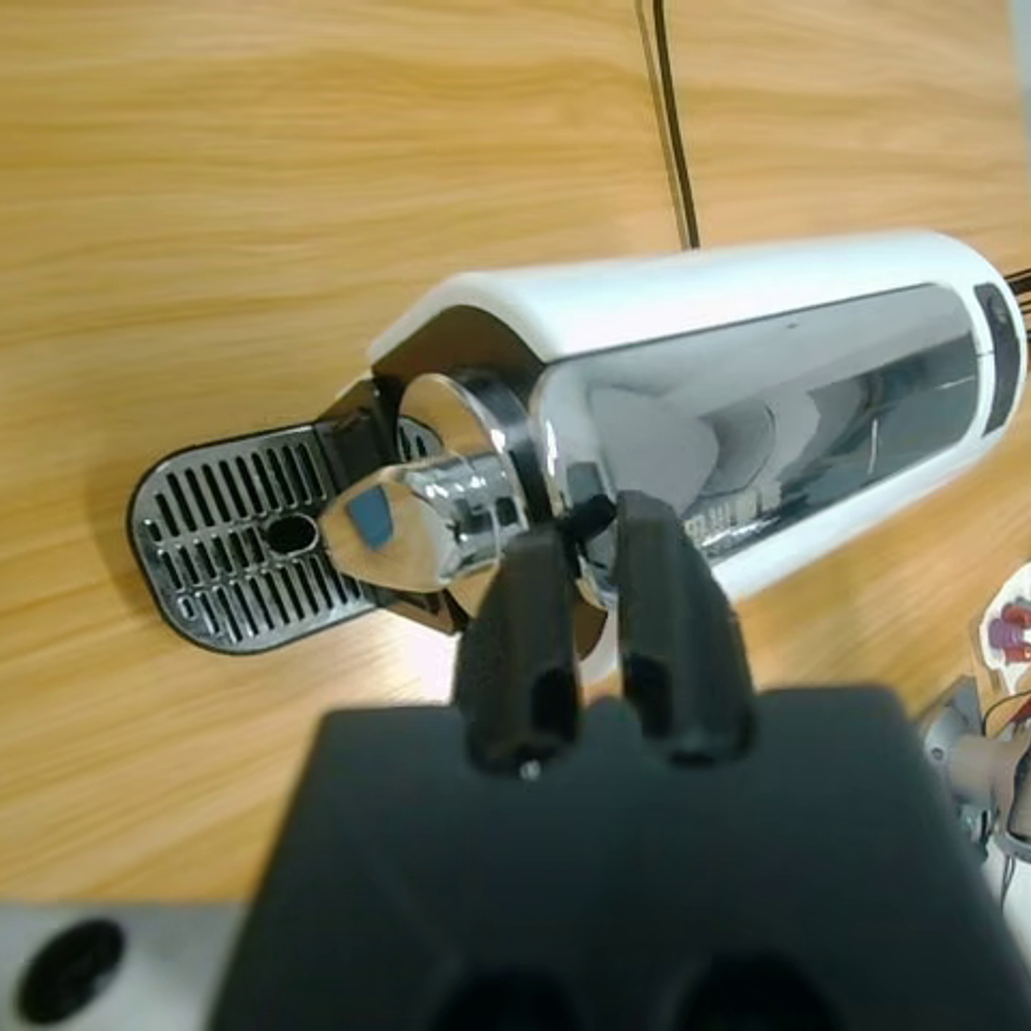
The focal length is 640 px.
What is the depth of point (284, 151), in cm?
27.4
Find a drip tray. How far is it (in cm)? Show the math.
Pixel: (226, 546)
Endpoints: (211, 443), (276, 646)
Apparent size = √((276 - 211)² + (646 - 443)²) = 213 px
Real size ≈ 8.3 cm
Distance = focal length × real size / apparent size = 640 × 8.3 / 213 = 24.9 cm
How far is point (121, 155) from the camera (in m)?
0.240
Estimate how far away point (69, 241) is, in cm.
23.3
